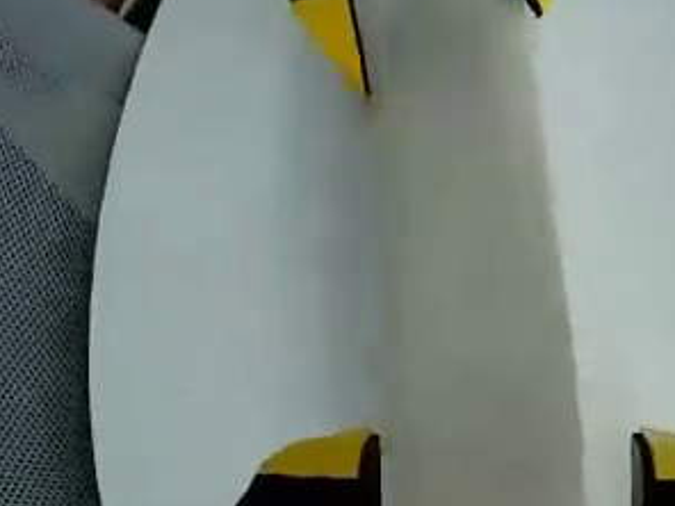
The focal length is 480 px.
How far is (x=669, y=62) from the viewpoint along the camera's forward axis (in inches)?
6.49

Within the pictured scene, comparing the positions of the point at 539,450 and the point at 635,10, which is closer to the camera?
the point at 539,450

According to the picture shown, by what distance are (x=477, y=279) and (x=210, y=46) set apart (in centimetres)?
20.7

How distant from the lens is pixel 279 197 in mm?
206

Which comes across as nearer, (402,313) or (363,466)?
(363,466)

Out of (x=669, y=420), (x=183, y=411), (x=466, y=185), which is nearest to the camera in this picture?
(x=669, y=420)

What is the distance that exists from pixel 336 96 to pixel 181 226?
9.4 centimetres

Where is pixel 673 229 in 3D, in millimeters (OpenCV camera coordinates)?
(121, -8, 144)

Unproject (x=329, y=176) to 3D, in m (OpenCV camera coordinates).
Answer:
(-0.004, -0.031, 0.200)

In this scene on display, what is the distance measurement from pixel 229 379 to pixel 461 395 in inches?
3.63

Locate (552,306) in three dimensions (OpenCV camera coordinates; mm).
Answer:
(72, 19, 150)

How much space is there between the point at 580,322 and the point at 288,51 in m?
0.191

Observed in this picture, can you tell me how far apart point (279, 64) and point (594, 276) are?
0.593ft

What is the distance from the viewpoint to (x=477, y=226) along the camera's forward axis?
16.5cm

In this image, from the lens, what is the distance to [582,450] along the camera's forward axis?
0.134 metres

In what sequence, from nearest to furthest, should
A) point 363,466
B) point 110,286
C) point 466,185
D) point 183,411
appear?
point 363,466 → point 466,185 → point 183,411 → point 110,286

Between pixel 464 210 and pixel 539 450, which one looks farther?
pixel 464 210

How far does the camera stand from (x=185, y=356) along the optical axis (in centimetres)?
19.7

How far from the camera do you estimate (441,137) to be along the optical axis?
0.178m

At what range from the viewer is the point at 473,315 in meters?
0.156

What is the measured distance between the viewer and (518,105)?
0.173 m

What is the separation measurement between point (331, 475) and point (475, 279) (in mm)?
92

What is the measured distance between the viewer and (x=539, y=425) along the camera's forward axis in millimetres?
138
